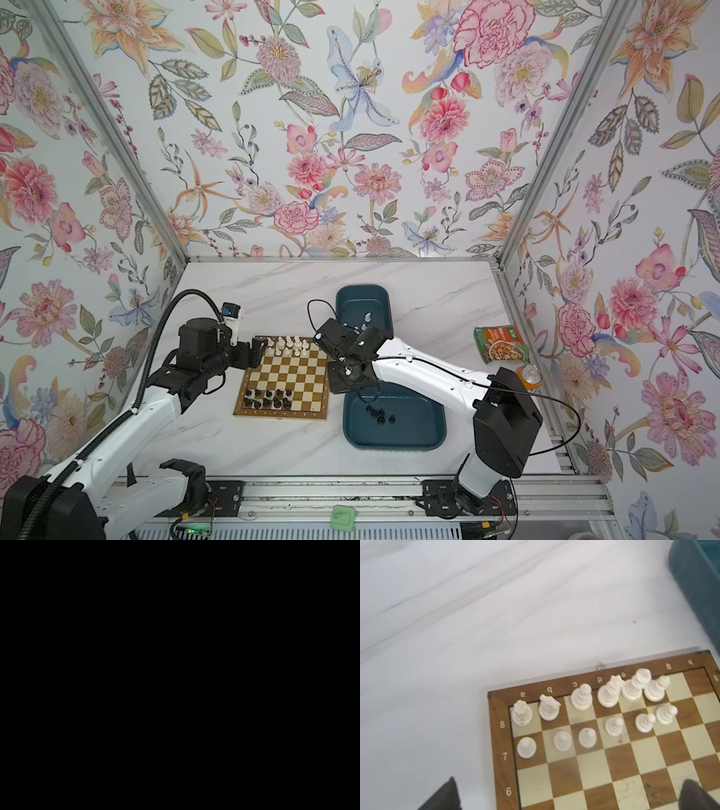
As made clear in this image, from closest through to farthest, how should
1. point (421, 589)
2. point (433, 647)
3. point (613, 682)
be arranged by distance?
point (613, 682) < point (433, 647) < point (421, 589)

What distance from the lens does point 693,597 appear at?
28.3 cm

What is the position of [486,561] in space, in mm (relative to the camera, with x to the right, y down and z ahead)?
(-66, -136, 326)

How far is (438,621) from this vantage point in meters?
0.295

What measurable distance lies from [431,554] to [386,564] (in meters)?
0.052

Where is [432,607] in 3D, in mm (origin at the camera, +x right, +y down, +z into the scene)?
(-120, -74, 302)

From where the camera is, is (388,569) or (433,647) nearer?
(433,647)

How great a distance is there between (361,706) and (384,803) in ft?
0.283

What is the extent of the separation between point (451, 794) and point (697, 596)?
0.306m

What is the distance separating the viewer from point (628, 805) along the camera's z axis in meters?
0.214

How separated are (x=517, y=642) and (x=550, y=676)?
5.2cm

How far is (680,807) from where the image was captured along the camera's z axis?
9.4cm

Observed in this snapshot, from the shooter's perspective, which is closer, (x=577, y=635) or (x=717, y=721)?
(x=717, y=721)

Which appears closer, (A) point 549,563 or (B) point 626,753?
(B) point 626,753

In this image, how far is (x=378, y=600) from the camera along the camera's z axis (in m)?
0.305

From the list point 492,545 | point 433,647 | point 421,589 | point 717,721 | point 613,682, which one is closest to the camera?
point 613,682

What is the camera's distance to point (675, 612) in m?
0.298

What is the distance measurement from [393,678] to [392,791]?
96 millimetres

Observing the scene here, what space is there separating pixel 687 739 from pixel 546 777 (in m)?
0.134

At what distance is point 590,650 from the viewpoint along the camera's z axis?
28.0 centimetres

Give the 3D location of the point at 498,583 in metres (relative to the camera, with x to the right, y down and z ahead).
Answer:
(-0.049, -0.106, 0.314)

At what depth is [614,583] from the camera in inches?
12.37
